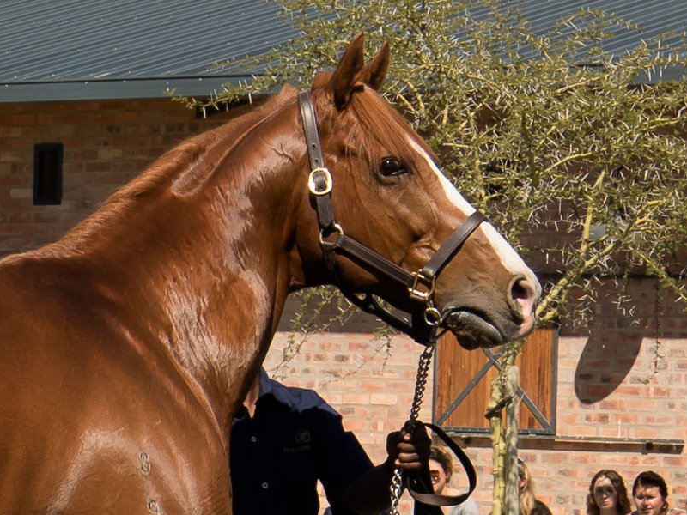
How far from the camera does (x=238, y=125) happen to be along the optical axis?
20.7 feet

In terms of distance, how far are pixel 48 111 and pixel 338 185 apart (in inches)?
591

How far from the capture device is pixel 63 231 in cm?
2052

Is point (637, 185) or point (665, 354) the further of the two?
point (665, 354)

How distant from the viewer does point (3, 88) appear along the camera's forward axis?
19361 mm

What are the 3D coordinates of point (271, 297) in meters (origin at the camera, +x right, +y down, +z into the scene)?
(-0.19, 0.10, 6.02)

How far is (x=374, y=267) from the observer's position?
6011mm

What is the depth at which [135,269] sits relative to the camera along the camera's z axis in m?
5.58

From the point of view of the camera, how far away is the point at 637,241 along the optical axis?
514 inches

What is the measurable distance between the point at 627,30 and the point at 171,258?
13.2 metres

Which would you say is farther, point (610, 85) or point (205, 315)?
point (610, 85)

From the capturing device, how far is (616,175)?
13.8 metres

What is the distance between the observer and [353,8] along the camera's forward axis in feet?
43.7

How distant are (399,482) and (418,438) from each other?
15 centimetres

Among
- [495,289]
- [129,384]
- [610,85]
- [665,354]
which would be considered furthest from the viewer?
[665,354]

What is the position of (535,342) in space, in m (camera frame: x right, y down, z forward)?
(1.54, 0.68, 18.44)

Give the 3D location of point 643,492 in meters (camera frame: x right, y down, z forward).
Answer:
(1.97, 1.54, 15.16)

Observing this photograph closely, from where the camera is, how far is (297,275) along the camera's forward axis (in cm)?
627

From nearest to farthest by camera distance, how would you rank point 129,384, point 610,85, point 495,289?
point 129,384 → point 495,289 → point 610,85

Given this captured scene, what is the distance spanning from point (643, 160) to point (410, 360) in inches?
221

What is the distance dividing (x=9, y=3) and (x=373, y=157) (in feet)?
73.1

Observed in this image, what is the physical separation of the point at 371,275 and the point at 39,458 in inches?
64.8

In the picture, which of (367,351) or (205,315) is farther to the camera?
(367,351)
